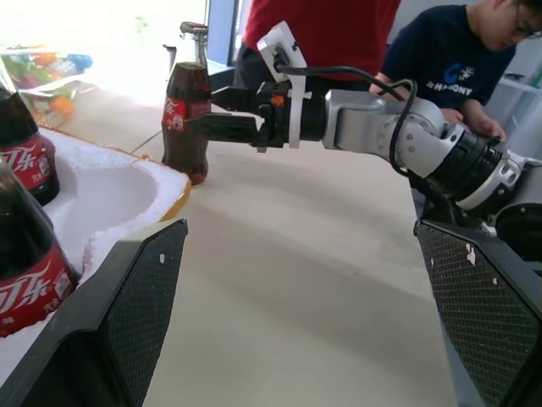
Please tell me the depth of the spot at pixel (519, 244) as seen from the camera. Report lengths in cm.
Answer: around 29.0 cm
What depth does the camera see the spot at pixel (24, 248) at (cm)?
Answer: around 14.7 cm
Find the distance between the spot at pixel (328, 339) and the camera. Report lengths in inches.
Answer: around 11.0 in
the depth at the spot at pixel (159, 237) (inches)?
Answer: around 3.2 in
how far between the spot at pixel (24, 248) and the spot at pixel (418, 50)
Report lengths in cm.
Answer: around 105.7 cm
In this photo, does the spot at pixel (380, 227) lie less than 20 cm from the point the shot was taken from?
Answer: no
